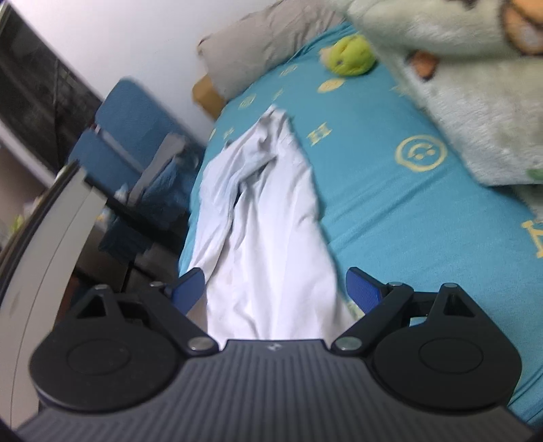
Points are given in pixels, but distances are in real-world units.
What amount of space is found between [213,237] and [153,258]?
53.92 inches

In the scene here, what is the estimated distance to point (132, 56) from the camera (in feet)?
3.282

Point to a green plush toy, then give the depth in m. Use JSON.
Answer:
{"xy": [349, 56], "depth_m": 0.513}

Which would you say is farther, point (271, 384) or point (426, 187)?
point (426, 187)

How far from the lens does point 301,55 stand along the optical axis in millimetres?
889

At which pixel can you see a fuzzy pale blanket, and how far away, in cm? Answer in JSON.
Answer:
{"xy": [475, 102], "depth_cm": 15.6}

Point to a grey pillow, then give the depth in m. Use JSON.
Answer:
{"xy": [271, 41], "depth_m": 0.880}

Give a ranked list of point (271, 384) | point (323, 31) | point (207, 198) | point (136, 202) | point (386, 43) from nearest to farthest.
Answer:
1. point (271, 384)
2. point (386, 43)
3. point (207, 198)
4. point (323, 31)
5. point (136, 202)

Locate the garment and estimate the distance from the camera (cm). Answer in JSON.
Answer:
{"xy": [271, 211], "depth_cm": 38.3}

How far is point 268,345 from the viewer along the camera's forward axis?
0.185ft

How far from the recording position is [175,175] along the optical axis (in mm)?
1022

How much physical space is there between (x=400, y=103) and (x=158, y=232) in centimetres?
91.4

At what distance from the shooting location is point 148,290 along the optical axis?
83mm

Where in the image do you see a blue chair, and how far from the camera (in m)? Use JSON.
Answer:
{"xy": [135, 136], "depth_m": 1.242}

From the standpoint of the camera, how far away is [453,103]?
188 mm

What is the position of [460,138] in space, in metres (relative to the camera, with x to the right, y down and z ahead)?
(0.192, -0.075, 0.203)

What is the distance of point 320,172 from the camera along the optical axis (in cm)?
38.2

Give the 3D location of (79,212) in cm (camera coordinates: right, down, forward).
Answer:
(-62.6, 0.7, 62.8)

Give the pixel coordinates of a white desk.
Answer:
(44,245)

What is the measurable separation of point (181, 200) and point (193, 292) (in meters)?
1.075

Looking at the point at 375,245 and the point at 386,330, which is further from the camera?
the point at 375,245

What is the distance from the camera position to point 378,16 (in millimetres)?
188

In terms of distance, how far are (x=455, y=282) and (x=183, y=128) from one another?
142.6cm
